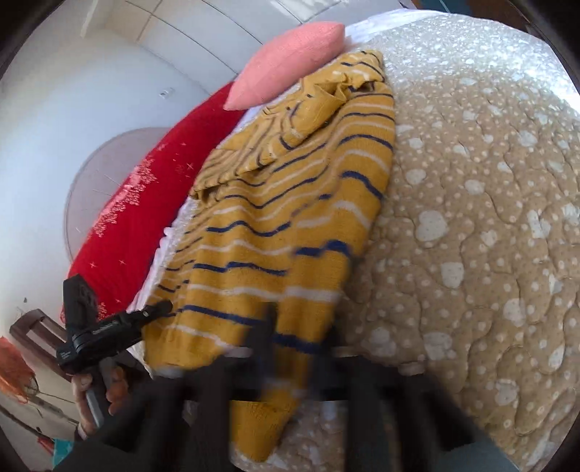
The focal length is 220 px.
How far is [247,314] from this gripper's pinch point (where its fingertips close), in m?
0.026

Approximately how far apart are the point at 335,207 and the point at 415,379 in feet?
0.299

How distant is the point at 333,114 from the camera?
199 millimetres

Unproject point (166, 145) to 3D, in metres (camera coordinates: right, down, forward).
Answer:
(-0.388, -0.340, 0.594)

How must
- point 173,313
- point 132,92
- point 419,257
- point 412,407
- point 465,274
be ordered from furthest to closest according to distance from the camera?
point 132,92 → point 173,313 → point 419,257 → point 465,274 → point 412,407

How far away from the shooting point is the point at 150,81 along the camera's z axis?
54.86 inches

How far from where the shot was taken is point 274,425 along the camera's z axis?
0.087 m

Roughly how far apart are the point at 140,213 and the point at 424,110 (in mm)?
664

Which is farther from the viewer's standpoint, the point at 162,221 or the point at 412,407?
the point at 162,221

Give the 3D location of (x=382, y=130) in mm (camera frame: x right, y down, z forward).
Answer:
(69, -86, 133)

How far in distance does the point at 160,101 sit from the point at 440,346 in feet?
7.717

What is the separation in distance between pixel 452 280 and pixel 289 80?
2.009 feet

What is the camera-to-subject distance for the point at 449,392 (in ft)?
0.177

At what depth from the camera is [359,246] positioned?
0.347ft

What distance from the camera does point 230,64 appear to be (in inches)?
62.50

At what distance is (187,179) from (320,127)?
1.756 ft

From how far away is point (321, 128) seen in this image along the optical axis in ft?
0.687

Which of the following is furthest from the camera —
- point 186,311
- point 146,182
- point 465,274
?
point 146,182

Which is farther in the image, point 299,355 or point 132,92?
point 132,92

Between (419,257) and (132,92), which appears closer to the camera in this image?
(419,257)

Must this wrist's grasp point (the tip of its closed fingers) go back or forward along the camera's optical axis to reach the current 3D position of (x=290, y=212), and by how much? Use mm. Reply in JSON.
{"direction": "forward", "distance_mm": 37}

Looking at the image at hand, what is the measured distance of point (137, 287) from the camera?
563mm

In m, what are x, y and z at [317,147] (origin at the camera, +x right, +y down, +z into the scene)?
(0.030, -0.096, 0.192)

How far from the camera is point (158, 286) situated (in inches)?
12.33

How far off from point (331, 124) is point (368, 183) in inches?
4.66

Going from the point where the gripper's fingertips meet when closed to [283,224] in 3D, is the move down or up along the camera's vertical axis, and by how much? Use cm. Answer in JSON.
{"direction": "up", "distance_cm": 5.6}

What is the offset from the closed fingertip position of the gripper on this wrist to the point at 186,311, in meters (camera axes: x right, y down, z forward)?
(-0.087, 0.017, 0.046)
